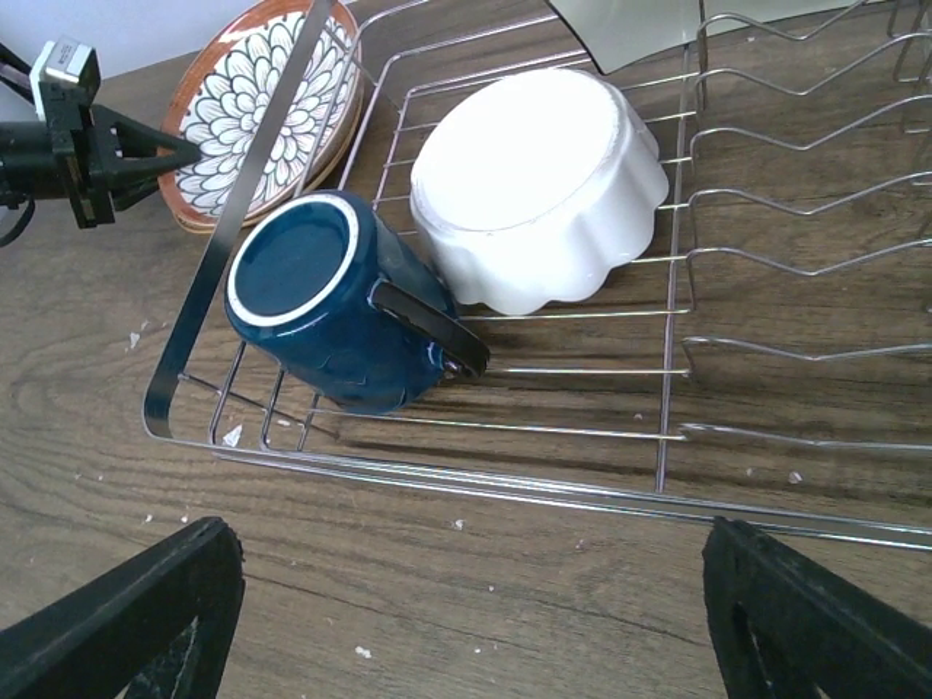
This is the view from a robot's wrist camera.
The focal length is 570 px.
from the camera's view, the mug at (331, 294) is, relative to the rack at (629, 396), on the left.
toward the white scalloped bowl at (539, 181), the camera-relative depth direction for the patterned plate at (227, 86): closer
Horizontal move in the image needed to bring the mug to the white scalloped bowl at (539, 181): right.
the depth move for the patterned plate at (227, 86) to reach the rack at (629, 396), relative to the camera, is closer
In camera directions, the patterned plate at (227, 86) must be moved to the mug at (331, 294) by 6.2 inches to the right, 8.5 inches down and 10.9 inches back.
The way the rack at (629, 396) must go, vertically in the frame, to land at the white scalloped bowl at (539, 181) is up.
